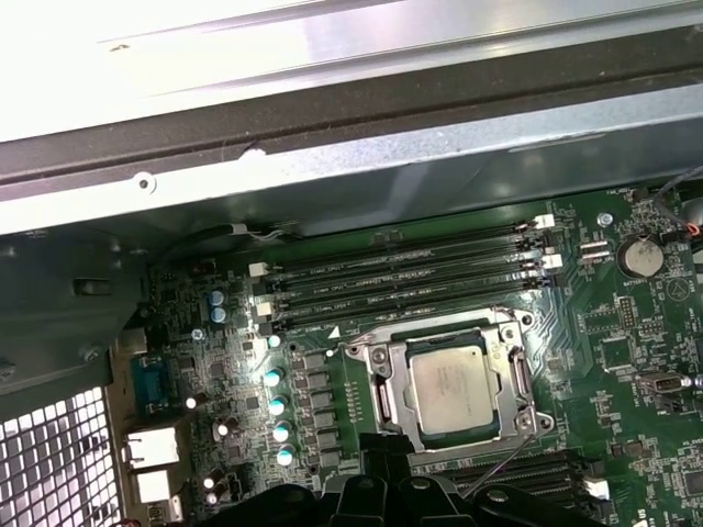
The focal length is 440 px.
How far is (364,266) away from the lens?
0.771 feet

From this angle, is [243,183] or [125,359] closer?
[243,183]

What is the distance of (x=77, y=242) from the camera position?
5.84 inches

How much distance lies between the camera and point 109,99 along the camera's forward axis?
269 millimetres

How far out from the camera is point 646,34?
0.285 feet

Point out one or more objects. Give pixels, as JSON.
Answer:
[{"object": "thin wire lever", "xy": [501, 462]}]

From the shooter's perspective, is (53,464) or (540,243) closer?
(53,464)

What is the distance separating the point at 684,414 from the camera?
231 millimetres

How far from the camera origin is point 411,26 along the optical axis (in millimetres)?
266

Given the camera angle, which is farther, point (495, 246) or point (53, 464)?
point (495, 246)

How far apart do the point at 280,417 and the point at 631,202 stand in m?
0.22

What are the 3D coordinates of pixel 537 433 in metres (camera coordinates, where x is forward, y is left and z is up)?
(0.229, -0.100, -0.087)

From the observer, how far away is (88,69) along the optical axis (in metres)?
0.27

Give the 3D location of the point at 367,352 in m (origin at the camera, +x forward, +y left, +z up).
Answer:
(0.230, -0.009, -0.044)

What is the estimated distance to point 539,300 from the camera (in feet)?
0.77

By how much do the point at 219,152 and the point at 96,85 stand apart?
0.795ft

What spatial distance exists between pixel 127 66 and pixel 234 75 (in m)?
0.07

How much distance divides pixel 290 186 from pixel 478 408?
0.587ft
